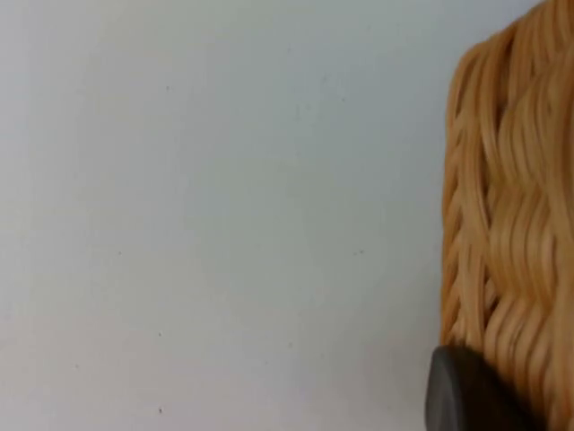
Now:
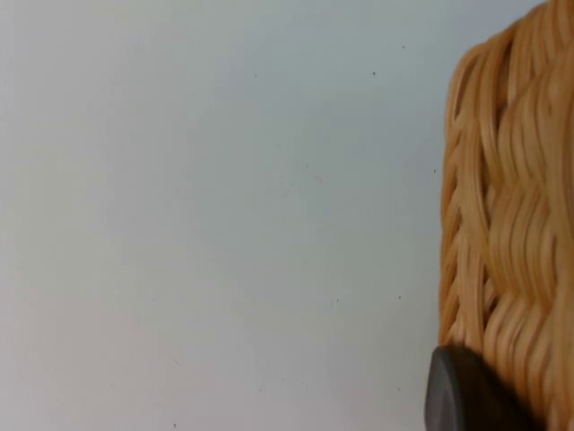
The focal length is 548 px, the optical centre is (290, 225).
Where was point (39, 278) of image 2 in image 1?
out of view
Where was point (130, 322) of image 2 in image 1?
[94, 289]
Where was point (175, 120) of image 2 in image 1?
[139, 22]
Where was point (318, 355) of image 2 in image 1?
[335, 319]
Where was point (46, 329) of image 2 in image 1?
out of view
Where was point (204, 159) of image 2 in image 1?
[181, 74]
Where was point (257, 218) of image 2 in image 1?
[253, 151]
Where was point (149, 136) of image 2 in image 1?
[105, 44]
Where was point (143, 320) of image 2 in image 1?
[110, 285]
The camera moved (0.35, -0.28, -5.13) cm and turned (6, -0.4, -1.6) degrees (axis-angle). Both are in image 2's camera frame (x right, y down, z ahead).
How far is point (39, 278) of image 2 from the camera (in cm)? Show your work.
Same point in image 1: out of view, so can't triangulate
Depth: about 21.0 cm
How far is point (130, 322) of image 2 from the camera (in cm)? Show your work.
Same point in image 1: (94, 289)
Lens distortion: small
Corrected for the turn = (94, 289) rotated by (-6, 0.4, 1.6) degrees = (92, 342)
Parallax in x = 92 - 130 = -38 px
Pixels from centre = 92 - 290 = -198 px
Depth = (focal length * move right - pixels from centre * move ahead) / parallax = (548 * 0.35 - (-198) * (-5.13)) / (-38) = (191.8 - 1015.74) / (-38) = -823.94 / (-38) = 21.7 cm
